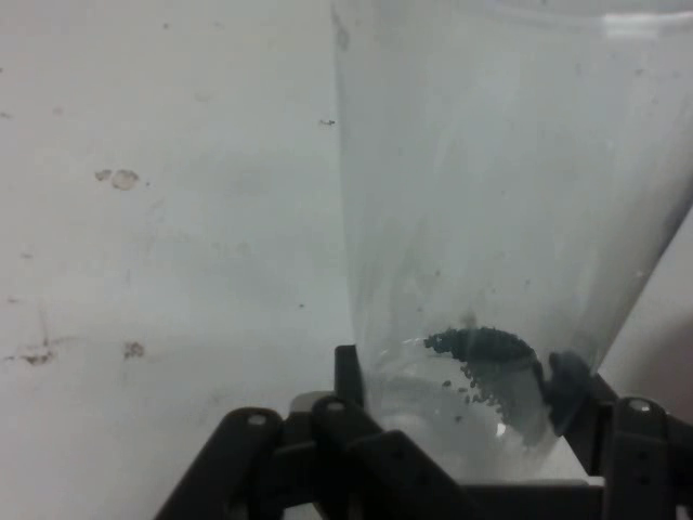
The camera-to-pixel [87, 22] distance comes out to 15 inches.
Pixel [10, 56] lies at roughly 14 inches from the camera.
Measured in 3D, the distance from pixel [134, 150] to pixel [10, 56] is 4 inches.
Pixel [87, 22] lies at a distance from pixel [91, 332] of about 9 inches.
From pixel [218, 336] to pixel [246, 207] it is 3 inches.
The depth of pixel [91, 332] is 10 inches.
